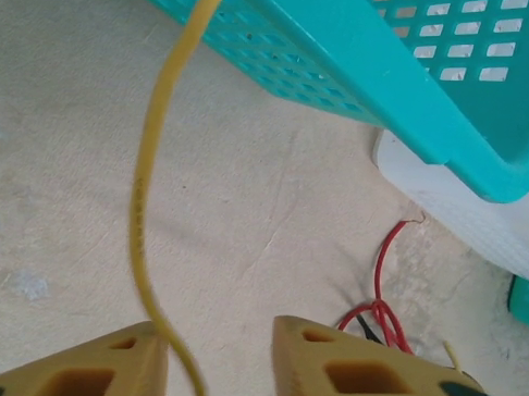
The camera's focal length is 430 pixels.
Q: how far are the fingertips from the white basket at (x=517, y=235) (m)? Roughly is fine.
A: approx. 0.16 meters
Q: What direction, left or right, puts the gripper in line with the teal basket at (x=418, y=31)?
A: right
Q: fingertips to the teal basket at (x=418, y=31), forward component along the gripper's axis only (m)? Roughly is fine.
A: approx. 0.12 meters
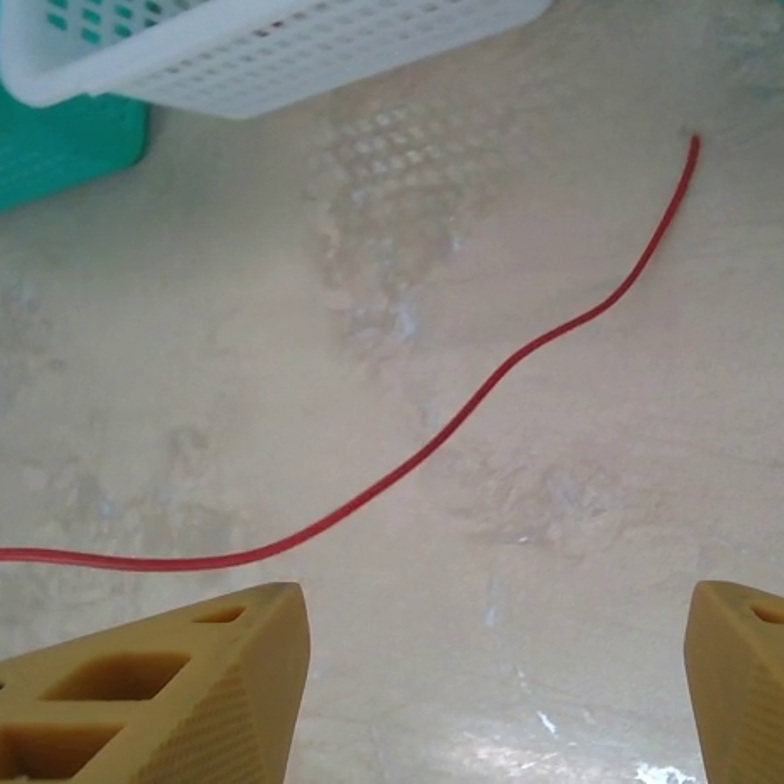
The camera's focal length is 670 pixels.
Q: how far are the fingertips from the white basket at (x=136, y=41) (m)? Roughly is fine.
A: approx. 0.26 meters
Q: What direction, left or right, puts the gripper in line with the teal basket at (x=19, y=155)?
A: left
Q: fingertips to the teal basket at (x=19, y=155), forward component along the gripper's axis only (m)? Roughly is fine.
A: approx. 0.30 meters
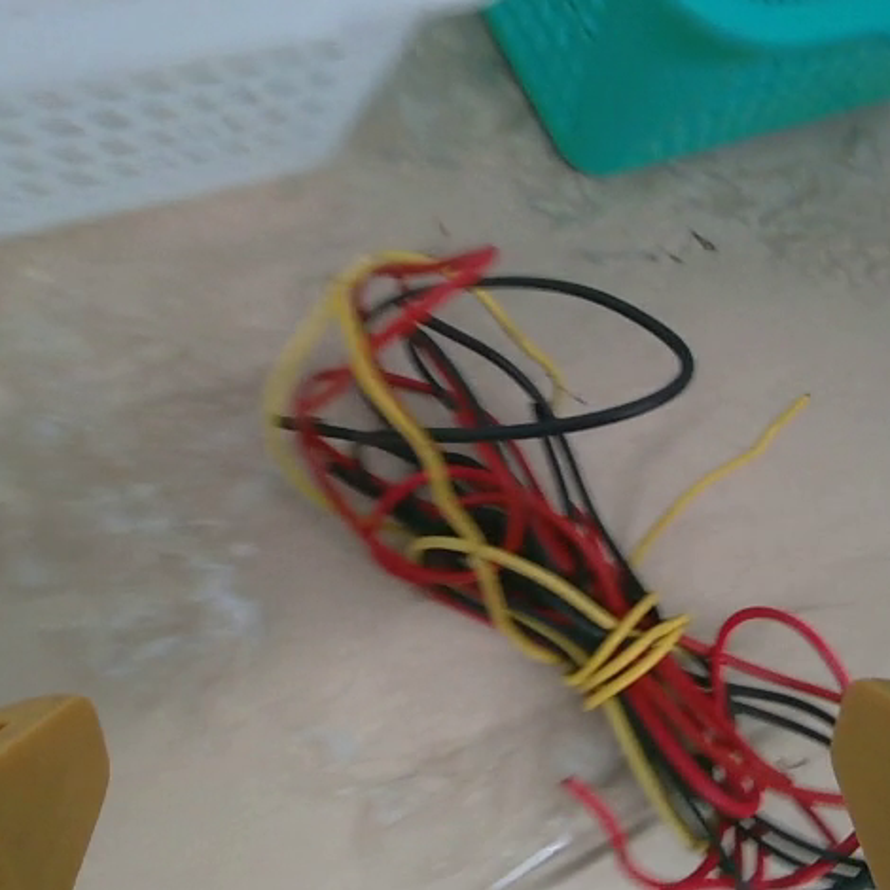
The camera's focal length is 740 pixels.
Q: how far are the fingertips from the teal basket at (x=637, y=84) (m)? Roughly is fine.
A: approx. 0.19 meters
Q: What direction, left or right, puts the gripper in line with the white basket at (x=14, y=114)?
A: left
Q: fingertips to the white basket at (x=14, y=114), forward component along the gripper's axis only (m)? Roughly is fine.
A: approx. 0.09 meters
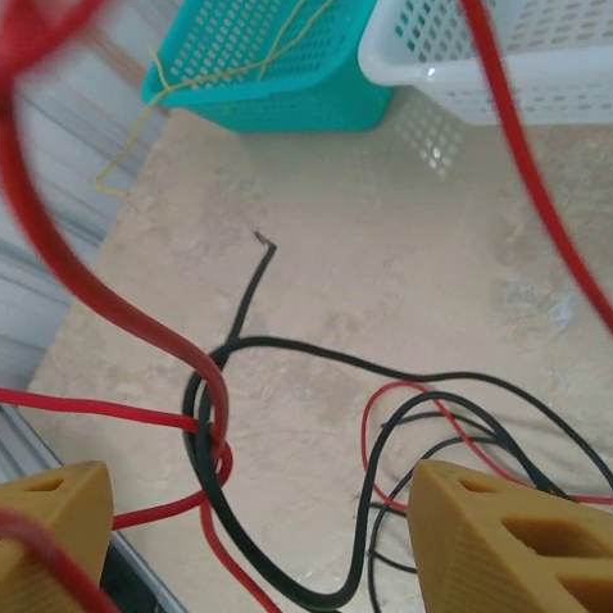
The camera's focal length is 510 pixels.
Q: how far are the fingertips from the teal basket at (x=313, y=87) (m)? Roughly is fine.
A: approx. 0.33 meters
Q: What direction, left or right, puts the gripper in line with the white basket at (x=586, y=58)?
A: right
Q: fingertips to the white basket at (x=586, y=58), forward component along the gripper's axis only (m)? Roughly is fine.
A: approx. 0.20 meters
